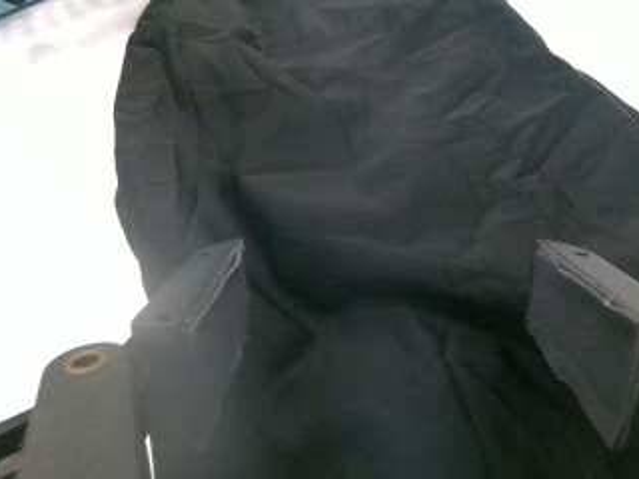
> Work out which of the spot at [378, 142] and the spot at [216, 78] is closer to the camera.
The spot at [378, 142].
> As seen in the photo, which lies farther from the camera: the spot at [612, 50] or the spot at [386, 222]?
The spot at [612, 50].
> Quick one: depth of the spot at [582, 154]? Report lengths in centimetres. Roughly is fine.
About 18 centimeters.
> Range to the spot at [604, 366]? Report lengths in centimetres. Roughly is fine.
About 7 centimeters.
